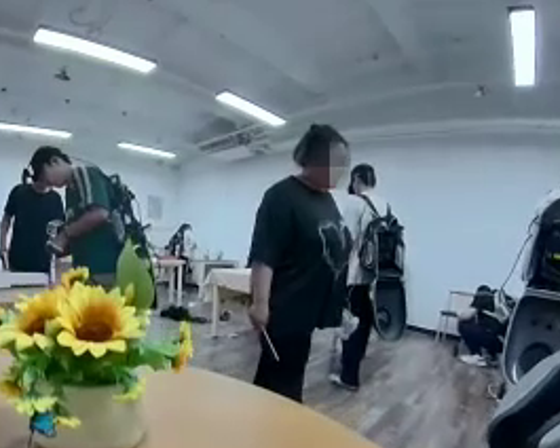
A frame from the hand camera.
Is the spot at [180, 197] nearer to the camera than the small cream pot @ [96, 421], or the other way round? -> the small cream pot @ [96, 421]
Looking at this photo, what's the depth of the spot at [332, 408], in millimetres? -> 1924 millimetres
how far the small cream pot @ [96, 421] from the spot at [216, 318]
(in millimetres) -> 3353 millimetres
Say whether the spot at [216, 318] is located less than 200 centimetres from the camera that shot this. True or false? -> false
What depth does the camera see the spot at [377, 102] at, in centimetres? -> 495.8 centimetres
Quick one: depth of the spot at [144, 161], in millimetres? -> 6166 millimetres
